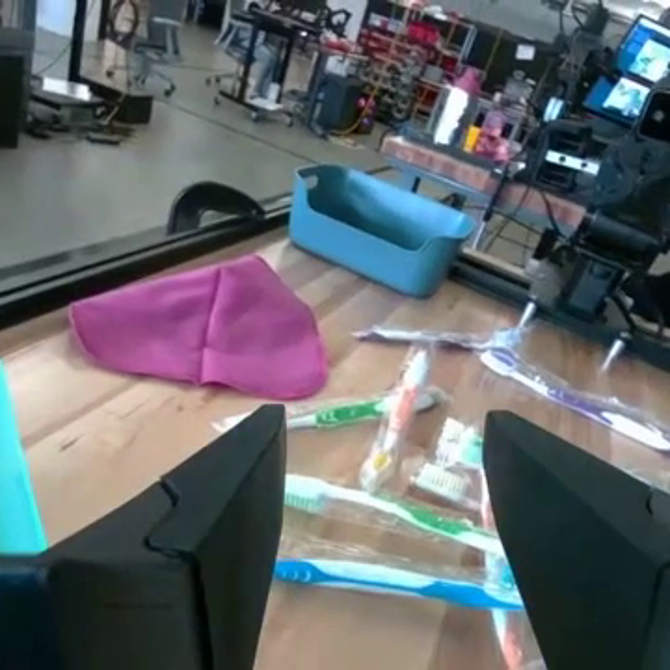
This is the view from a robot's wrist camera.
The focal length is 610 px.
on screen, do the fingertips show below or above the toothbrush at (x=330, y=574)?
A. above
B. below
A.
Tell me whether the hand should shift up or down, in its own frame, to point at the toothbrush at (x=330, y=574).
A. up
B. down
B.
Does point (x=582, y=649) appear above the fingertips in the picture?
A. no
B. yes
A.
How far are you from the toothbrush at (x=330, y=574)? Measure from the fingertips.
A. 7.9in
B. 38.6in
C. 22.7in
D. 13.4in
A.
